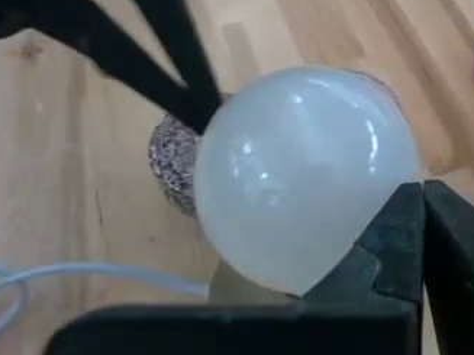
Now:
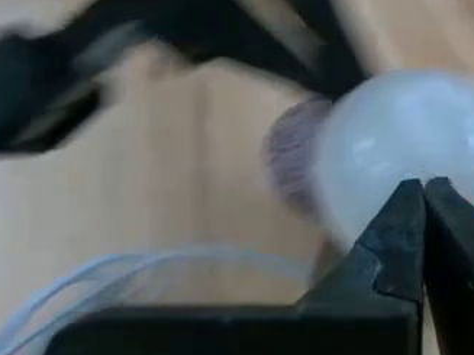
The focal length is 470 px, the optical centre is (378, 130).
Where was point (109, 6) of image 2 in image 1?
moved
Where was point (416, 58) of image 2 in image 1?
[313, 39]
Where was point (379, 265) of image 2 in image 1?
on the gripper
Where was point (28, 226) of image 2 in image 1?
out of view
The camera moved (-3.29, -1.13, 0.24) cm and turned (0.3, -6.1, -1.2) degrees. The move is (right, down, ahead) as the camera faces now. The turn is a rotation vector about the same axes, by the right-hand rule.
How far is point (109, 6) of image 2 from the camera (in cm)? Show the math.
Match in image 1: it moved, so can't triangulate
Depth by eye ≈ 13.0 cm
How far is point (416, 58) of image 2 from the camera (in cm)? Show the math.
Match in image 1: (313, 39)
Lens distortion: small
Corrected for the turn = (313, 39) rotated by (-0.3, 6.1, 1.2) degrees = (365, 42)
Parallax in x = 365 - 416 = -51 px
Pixels from centre = 365 - 378 = -13 px
Depth = (focal length · move right - pixels from centre · move ahead) / parallax = (470 · (-3.29) - (-13) · 0.24) / (-51) = (-1546.3 - (-3.12)) / (-51) = -1543.18 / (-51) = 30.3 cm
